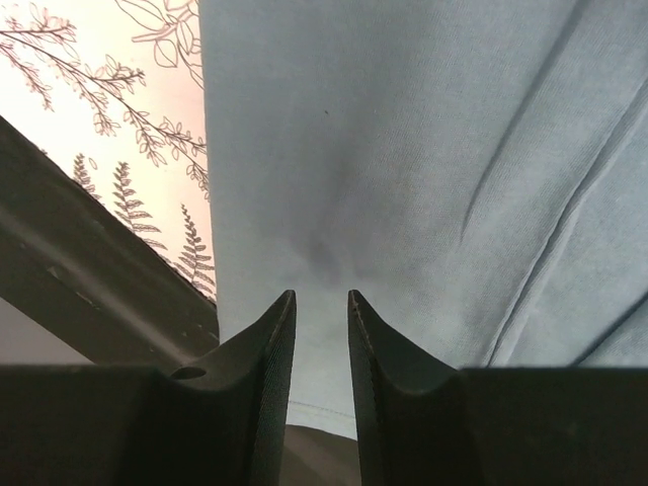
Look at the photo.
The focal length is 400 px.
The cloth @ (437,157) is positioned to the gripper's right.
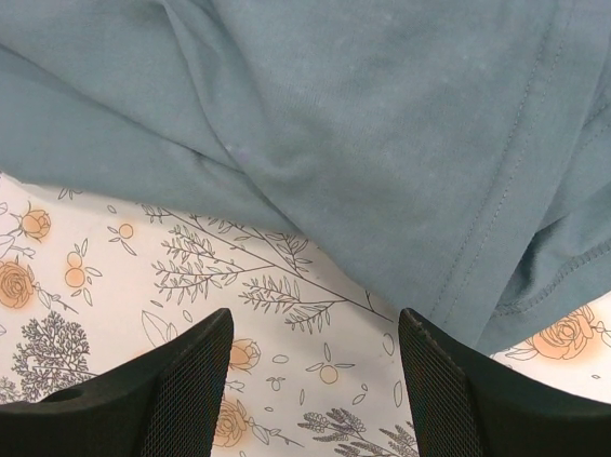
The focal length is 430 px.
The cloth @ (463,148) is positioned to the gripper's right.
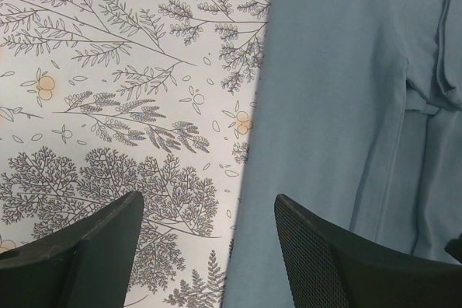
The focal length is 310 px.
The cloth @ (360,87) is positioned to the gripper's right.
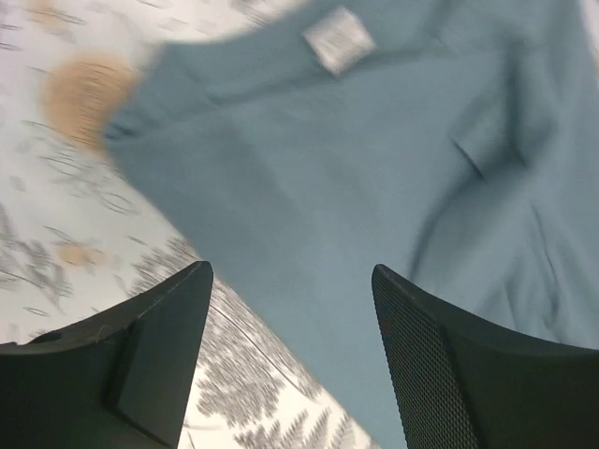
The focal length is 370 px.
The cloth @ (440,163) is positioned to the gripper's right.
